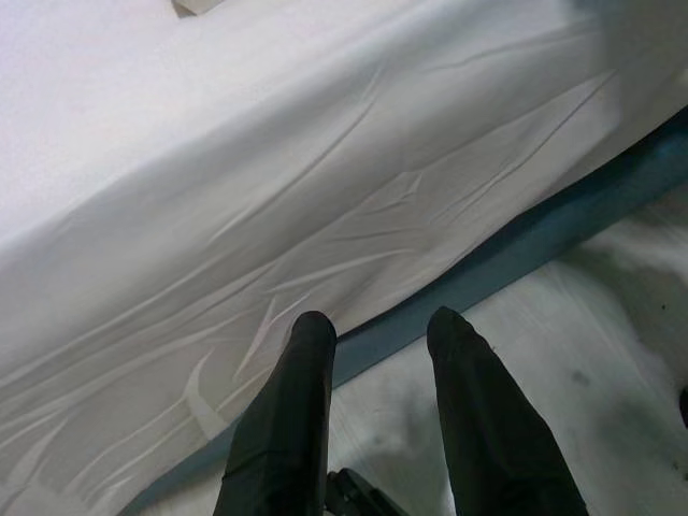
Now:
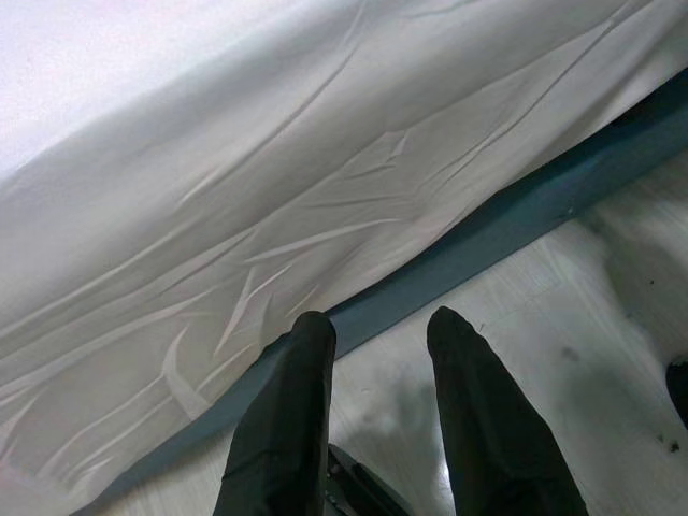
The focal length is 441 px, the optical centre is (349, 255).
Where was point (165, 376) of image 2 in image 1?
[186, 398]
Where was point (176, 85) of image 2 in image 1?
[213, 134]
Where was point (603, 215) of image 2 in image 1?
[612, 240]
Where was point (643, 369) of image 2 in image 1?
[655, 394]
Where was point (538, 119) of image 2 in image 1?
[546, 157]
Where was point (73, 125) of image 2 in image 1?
[119, 170]
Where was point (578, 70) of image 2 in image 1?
[584, 112]
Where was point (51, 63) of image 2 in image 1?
[100, 114]
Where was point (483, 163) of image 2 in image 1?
[493, 198]
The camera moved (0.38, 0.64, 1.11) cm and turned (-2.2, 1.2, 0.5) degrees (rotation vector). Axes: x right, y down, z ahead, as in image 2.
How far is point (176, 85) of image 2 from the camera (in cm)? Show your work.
Match in image 1: (213, 134)
Lens distortion: small
With the camera's turn undone = (213, 134) rotated by (2.2, -1.2, -0.5) degrees = (200, 116)
Parallax in y = 116 - 85 = 31 px
Pixels from centre = 116 - 255 = -139 px
Depth = (focal length * move down - pixels from centre * move ahead) / parallax = (441 * 0.64 - (-139) * 1.11) / 31 = (282.24 - (-154.29)) / 31 = 436.53 / 31 = 14.1 cm
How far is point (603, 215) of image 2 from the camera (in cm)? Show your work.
Match in image 1: (612, 240)
Lens distortion: small
With the camera's turn undone = (612, 240) rotated by (2.2, -1.2, -0.5) degrees = (600, 221)
Parallax in y = 221 - 215 = 6 px, too small to triangulate
Depth by eye ~ 55.9 cm
